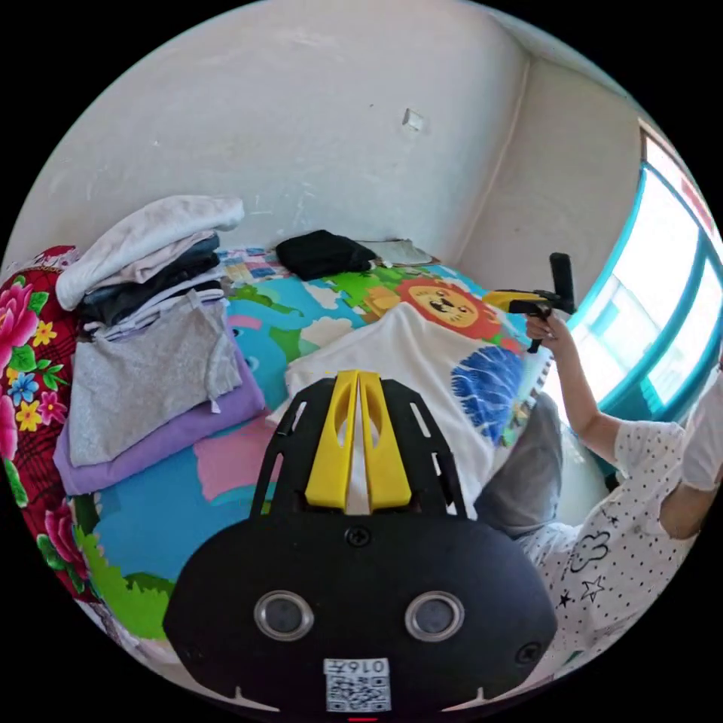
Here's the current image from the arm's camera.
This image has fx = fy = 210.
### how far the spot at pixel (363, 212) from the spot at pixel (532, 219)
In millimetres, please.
1653 mm

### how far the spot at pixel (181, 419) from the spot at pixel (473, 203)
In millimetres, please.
2437 mm

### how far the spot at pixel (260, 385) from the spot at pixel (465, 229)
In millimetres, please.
2321 mm

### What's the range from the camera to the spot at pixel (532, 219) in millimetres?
1312 mm

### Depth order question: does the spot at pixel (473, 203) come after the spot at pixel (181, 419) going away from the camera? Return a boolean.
true

